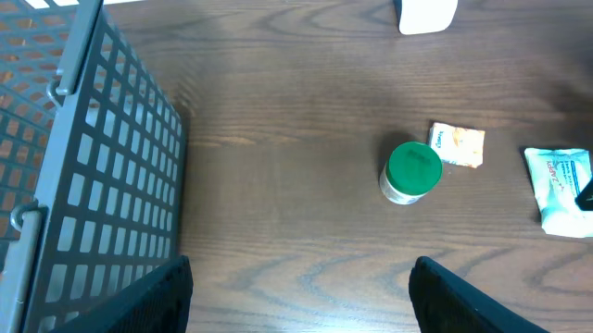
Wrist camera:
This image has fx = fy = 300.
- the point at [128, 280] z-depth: 30.9 centimeters
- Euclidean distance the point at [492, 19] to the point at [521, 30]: 5.0 centimeters
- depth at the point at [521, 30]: 51.5 centimeters
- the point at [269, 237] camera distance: 44.8 centimeters
